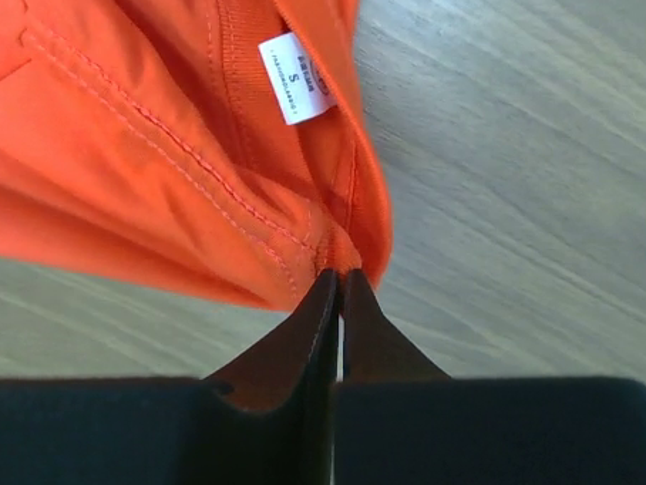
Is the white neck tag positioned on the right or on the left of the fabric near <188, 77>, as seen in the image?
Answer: right
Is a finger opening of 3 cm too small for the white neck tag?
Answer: Nope
